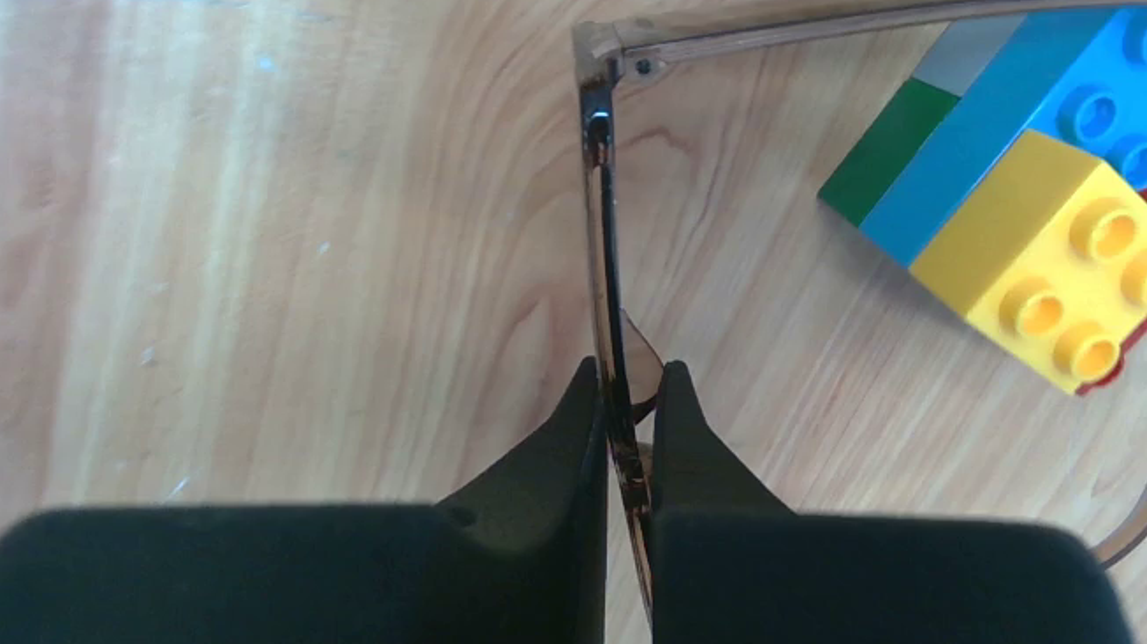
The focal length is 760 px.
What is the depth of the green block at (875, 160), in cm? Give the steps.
Physical span ≈ 3.1 cm
Edge pixels: (837, 210), (934, 87)
Apparent span = √((934 − 837)² + (210 − 87)²) = 157 px
Depth = focal length × physical span / apparent span = 760 × 3.1 / 157 = 15.0 cm
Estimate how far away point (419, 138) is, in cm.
14.2
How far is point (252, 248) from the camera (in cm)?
14.4
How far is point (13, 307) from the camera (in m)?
0.14
